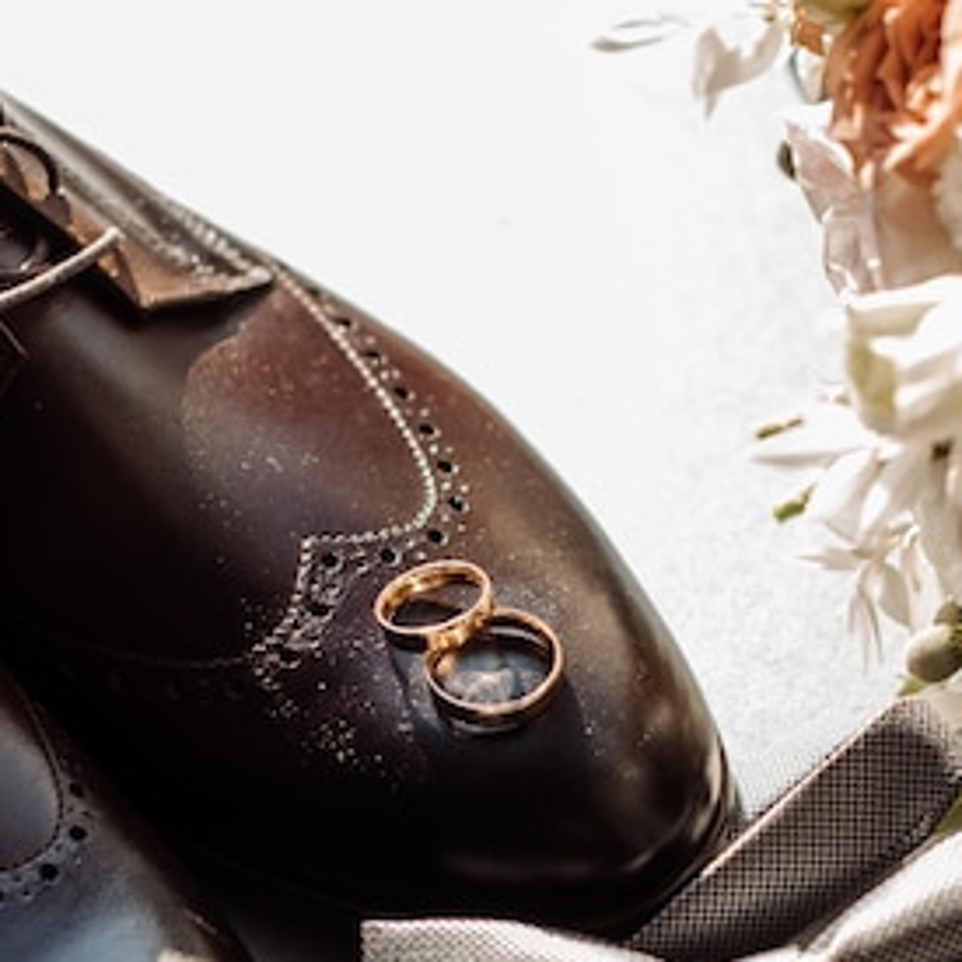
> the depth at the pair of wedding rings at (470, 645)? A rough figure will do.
approx. 0.70 m
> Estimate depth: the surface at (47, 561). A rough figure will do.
approx. 0.72 m
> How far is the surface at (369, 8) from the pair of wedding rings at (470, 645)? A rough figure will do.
approx. 0.30 m
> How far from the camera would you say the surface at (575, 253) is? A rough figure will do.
approx. 0.87 m
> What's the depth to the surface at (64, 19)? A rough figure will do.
approx. 0.96 m
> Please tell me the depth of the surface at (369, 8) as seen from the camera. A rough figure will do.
approx. 0.96 m
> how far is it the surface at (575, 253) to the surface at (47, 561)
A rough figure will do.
approx. 0.19 m
